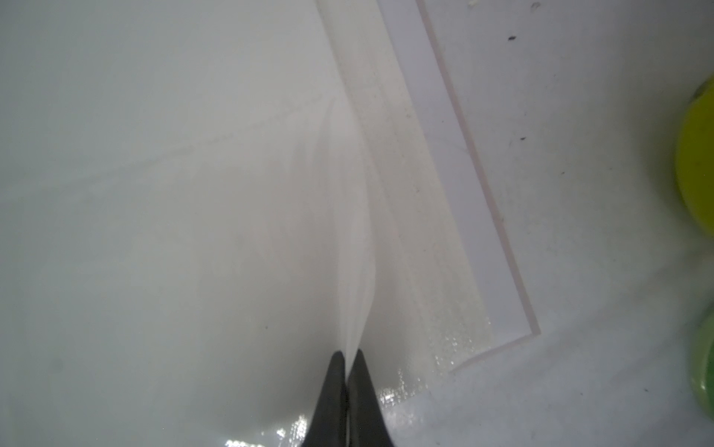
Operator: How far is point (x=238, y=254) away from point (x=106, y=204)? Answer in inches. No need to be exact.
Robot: 2
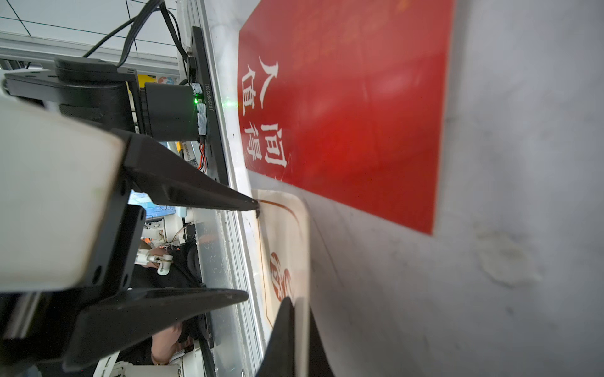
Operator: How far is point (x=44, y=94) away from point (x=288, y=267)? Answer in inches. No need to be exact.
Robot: 10
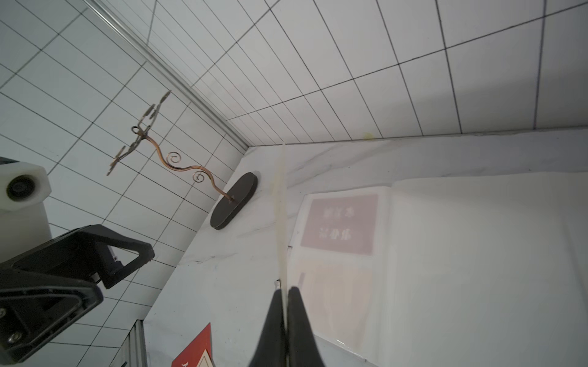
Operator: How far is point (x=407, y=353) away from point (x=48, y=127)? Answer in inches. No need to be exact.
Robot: 35
